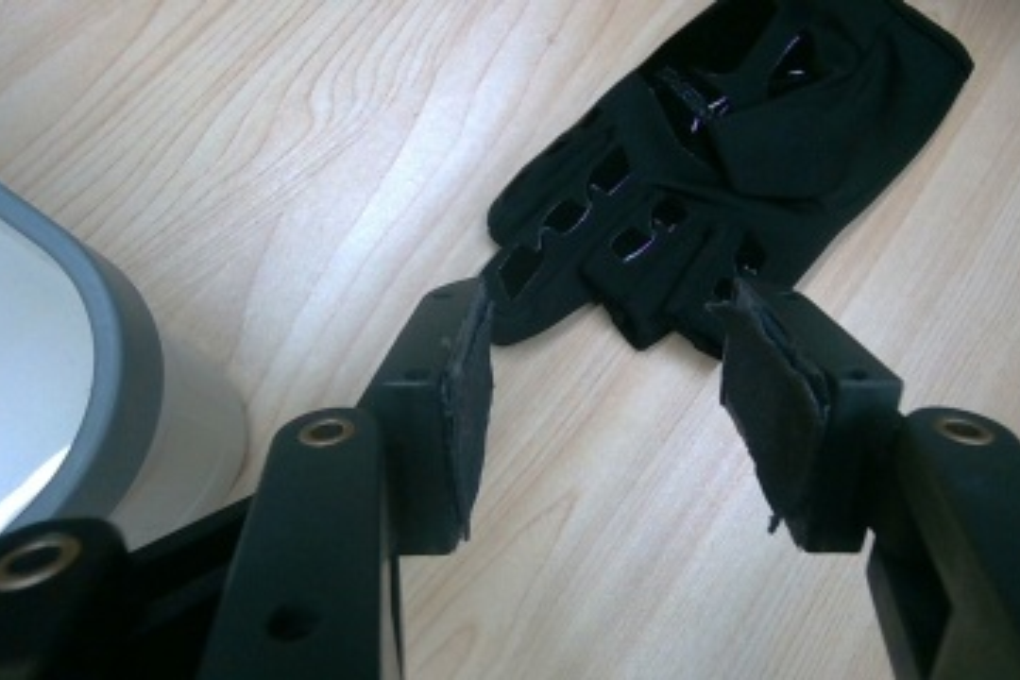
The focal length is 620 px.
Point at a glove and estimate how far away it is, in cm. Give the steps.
Pixel: (746, 140)
Endpoints: (624, 80), (803, 274)
Size in the image = sqrt((803 - 624)^2 + (274 - 80)^2) = 264 px
Physical size: about 9.5 cm
Distance = focal length * physical size / size in the image = 620 * 9.5 / 264 = 22.3 cm
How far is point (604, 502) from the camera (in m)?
0.194
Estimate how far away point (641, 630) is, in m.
0.185
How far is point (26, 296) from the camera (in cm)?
10.3
